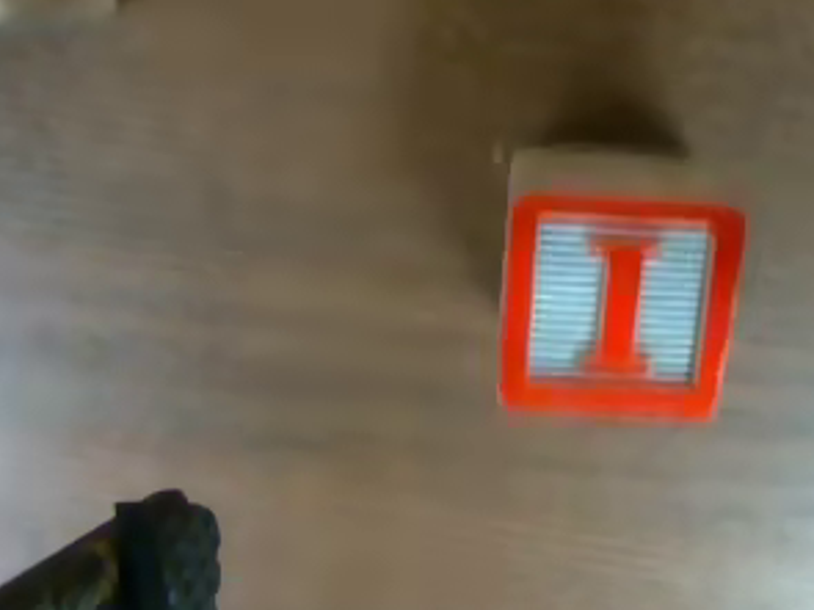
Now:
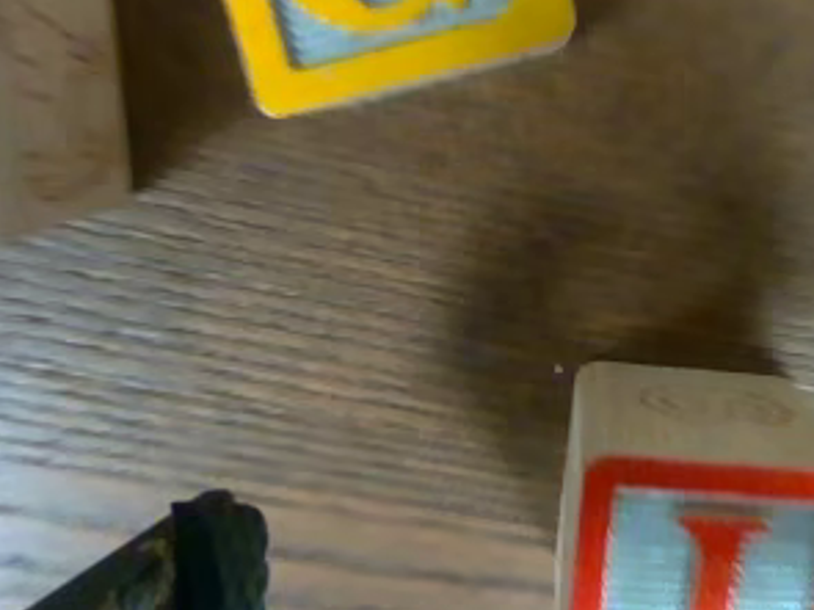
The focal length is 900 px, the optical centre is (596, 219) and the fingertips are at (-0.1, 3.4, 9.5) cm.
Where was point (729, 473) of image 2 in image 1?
[631, 204]
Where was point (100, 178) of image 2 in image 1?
out of view
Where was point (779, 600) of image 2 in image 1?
[675, 309]
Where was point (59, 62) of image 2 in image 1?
out of view
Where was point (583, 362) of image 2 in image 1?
[516, 149]
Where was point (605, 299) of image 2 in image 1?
[532, 94]
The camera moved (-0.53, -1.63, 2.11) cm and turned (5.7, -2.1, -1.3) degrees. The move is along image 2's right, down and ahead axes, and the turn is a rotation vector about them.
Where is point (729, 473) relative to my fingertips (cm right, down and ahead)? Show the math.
Same point in image 1: (631, 204)
Lens distortion: small
Without the rotation = (631, 204) rotated by (-5.7, 2.1, 1.3) degrees = (664, 295)
Parallax in y = 295 - 473 = -178 px
Pixels from centre = 295 - 219 = 76 px
Depth = (focal length · move down - pixels from centre · move ahead) / parallax = (900 · (-1.63) - 76 · 2.11) / (-178) = (-1467 - 160.36) / (-178) = -1627.36 / (-178) = 9.1 cm
Right of the camera = (x - centre x) · depth / focal length = (729 - 596) · 9.1 / 900 = 1.3 cm
Down from the camera = (y - centre y) · depth / focal length = (473 - 219) · 9.1 / 900 = 2.6 cm
Offset = (right, down, depth) - fingertips = (1.3, 2.6, 9.1) - (-0.1, 3.4, 9.5) = (1.4, -0.8, -0.4) cm
Would the fingertips close on that exact spot? yes
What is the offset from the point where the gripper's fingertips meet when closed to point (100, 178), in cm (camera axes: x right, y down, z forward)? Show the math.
Same point in image 1: out of view, so can't triangulate
Estimated depth ≈ 10.7 cm
Right of the camera = (x - centre x) · depth / focal length = (100 - 596) · 10.7 / 900 = -5.9 cm
Down from the camera = (y - centre y) · depth / focal length = (178 - 219) · 10.7 / 900 = -0.5 cm
Offset = (right, down, depth) - fingertips = (-5.9, -0.5, 10.7) - (-0.1, 3.4, 9.5) = (-5.8, -3.9, 1.2) cm
Would the fingertips close on that exact spot? no
